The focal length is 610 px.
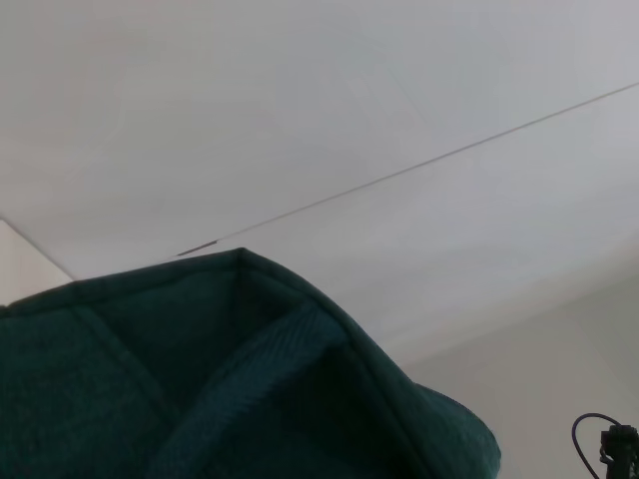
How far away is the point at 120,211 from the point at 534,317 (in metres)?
1.51

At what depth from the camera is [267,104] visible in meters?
0.49

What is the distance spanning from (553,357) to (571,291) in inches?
9.48

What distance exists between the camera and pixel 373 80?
1.697 ft

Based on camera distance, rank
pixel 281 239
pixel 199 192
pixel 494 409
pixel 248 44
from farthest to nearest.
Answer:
pixel 494 409 → pixel 281 239 → pixel 199 192 → pixel 248 44

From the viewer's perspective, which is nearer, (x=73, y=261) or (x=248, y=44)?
(x=248, y=44)

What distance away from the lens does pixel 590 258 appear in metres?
1.38

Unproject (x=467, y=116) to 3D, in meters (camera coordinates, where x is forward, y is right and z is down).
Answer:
(0.626, 0.158, -0.129)

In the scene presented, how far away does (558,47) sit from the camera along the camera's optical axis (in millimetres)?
578

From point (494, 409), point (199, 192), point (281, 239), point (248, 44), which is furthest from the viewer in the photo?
point (494, 409)

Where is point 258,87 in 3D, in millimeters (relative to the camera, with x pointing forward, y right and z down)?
(472, -42, -120)

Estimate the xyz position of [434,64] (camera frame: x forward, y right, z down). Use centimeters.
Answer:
(52.9, 10.5, -15.4)

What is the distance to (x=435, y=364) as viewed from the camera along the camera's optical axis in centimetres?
174.1

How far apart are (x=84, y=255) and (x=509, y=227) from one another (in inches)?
26.00

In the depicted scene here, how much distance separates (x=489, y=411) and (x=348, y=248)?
3.566 ft

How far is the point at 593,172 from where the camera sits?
0.90 m

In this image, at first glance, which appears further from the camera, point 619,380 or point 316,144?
point 619,380

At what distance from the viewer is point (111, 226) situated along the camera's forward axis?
0.56 m

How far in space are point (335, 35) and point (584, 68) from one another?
315 millimetres

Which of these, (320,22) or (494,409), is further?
(494,409)

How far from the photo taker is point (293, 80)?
0.48 metres

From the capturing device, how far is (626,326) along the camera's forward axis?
179.2 centimetres

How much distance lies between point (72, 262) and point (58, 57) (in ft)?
0.85
